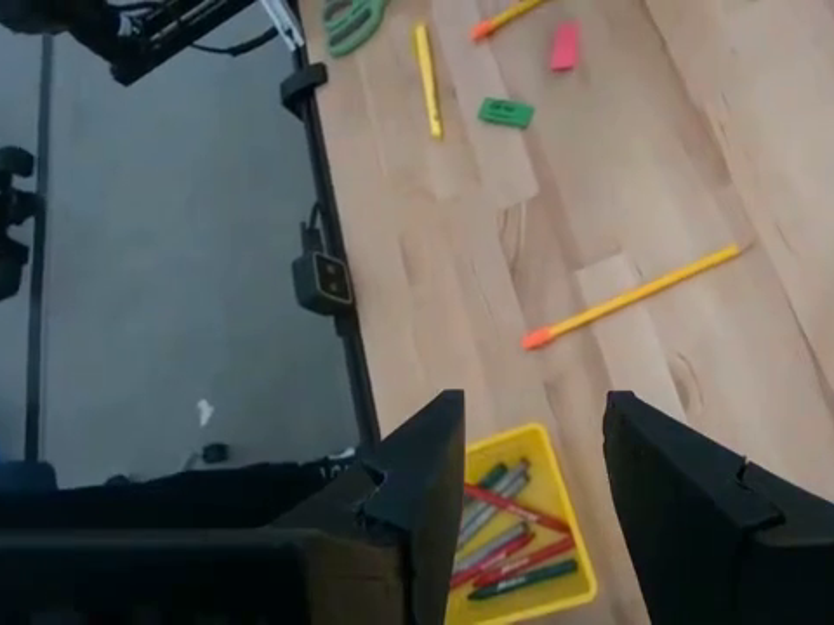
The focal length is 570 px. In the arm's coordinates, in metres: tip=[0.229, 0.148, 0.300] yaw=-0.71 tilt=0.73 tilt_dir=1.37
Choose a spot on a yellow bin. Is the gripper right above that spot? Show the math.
Yellow bin: at (563, 592)
Spot straight below the gripper: (684, 453)
Offset right in the image ≈ -0.081 m
Offset up in the image ≈ -0.090 m
Image right, in the arm's axes = (cos(yaw), sin(yaw)) = (cos(-0.71), sin(-0.71)) = (0.758, -0.652)
Image up, in the arm's axes = (-sin(yaw), cos(yaw)) = (0.652, 0.758)
Move = offset right × image right + offset up × image up = -0.081 × (0.758, -0.652) + (-0.090) × (0.652, 0.758) = (-0.120, -0.015) m
New position = tip + move = (0.229, 0.148) + (-0.120, -0.015) = (0.109, 0.133) m
Length of the move = √((-0.120)² + (-0.015)²) = 0.121 m
Lined up (within 0.02 m)? 0.121 ≥ 0.02, so no
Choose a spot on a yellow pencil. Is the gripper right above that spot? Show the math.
Yellow pencil: at (544, 335)
Spot straight below the gripper: (684, 453)
Offset right in the image ≈ -0.096 m
Offset up in the image ≈ 0.090 m
Image right, in the arm's axes = (cos(yaw), sin(yaw)) = (cos(-0.71), sin(-0.71)) = (0.758, -0.652)
Image up, in the arm's axes = (-sin(yaw), cos(yaw)) = (0.652, 0.758)
Move = offset right × image right + offset up × image up = -0.096 × (0.758, -0.652) + 0.090 × (0.652, 0.758) = (-0.014, 0.131) m
New position = tip + move = (0.229, 0.148) + (-0.014, 0.131) = (0.215, 0.279) m
Length of the move = √((-0.014)² + 0.131²) = 0.132 m
Lined up (within 0.02 m)? 0.132 ≥ 0.02, so no
